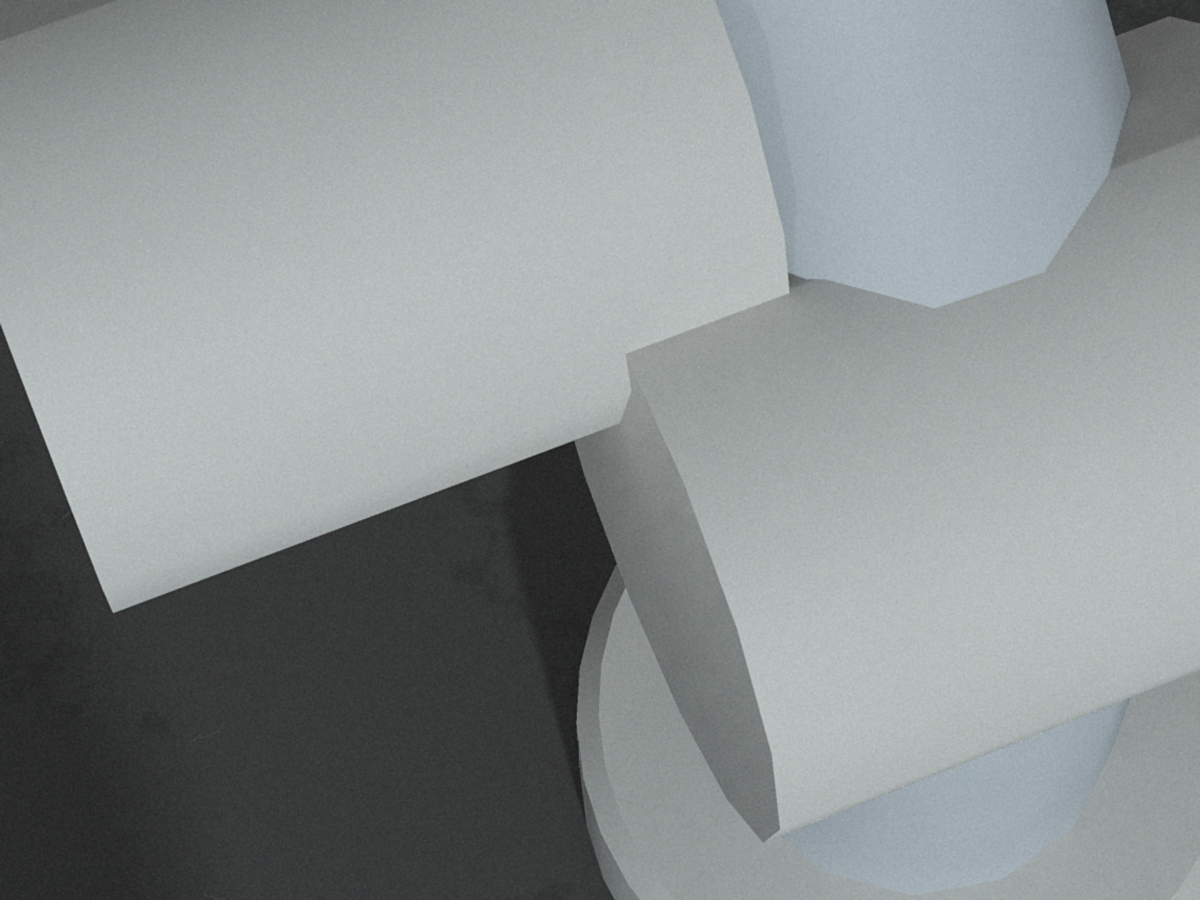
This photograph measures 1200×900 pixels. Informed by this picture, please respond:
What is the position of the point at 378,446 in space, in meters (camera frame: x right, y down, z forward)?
(-0.029, 0.000, 0.452)

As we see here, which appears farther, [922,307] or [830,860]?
[830,860]

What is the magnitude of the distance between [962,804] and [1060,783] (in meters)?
0.020

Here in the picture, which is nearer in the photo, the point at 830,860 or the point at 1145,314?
the point at 1145,314

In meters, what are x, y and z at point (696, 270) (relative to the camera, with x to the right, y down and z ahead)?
(0.013, -0.024, 0.449)

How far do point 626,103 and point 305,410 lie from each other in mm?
57

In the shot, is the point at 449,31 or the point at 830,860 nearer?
the point at 449,31

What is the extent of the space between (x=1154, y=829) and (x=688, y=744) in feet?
0.272

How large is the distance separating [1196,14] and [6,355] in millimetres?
253

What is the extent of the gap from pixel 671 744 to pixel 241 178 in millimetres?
204

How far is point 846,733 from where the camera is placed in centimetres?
46.3

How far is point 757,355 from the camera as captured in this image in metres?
0.457

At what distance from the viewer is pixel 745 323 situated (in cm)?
45.8

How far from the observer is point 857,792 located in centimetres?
47.7

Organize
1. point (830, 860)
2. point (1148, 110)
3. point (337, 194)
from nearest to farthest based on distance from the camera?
point (337, 194)
point (1148, 110)
point (830, 860)

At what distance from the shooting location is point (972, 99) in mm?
453

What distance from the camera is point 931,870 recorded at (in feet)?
1.910

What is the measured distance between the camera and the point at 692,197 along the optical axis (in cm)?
44.4

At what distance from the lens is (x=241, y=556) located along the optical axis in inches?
18.49

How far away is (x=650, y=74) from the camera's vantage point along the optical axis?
0.439 metres

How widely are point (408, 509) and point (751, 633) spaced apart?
0.220 metres

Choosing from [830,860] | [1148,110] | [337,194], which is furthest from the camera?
[830,860]

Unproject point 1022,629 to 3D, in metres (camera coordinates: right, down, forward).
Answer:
(0.057, 0.024, 0.463)
